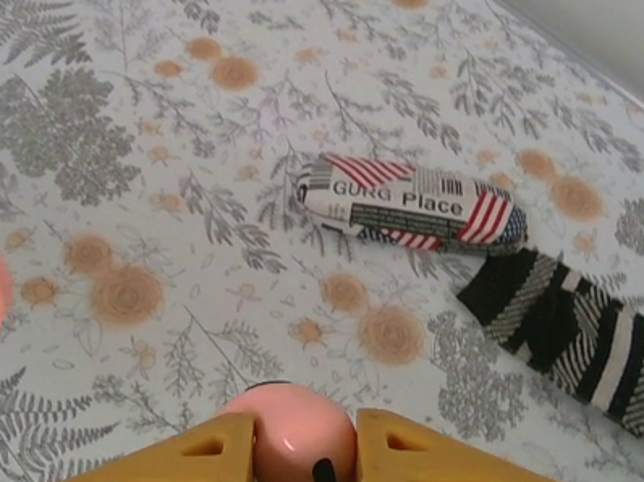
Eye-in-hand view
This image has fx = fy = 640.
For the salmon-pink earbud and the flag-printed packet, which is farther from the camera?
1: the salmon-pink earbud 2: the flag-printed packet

2: the flag-printed packet

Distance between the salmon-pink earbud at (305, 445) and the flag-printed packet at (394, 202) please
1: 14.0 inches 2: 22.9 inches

1: 14.0 inches

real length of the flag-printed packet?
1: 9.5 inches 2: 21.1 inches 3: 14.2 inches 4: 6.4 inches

4: 6.4 inches

